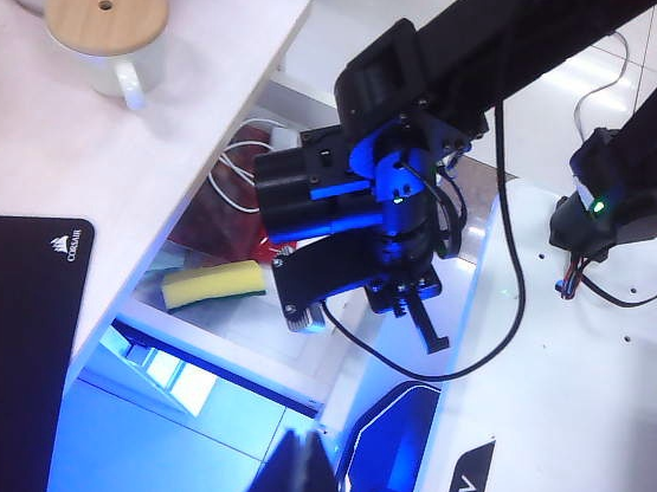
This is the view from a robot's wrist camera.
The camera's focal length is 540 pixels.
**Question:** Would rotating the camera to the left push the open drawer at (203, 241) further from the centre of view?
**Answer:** no

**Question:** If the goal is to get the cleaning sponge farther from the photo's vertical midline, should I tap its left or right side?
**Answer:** right

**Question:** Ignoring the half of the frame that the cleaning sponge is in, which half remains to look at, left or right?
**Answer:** right

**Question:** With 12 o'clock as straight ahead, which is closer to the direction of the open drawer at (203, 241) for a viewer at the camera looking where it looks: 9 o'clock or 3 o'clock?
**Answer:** 9 o'clock

